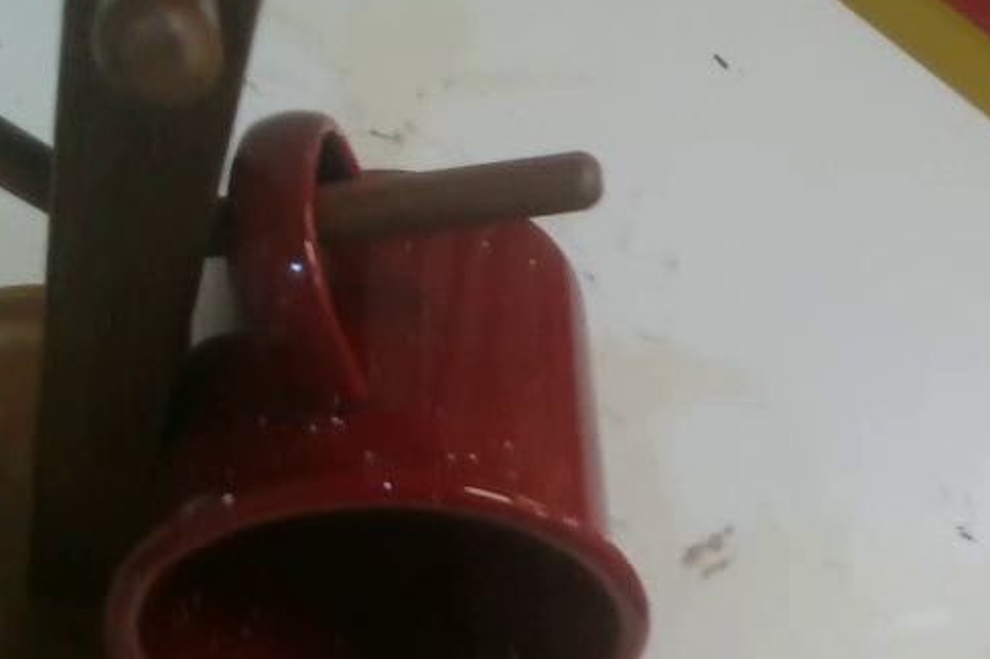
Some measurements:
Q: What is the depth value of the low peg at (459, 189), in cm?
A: 19.6
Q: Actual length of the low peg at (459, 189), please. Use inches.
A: 1.8
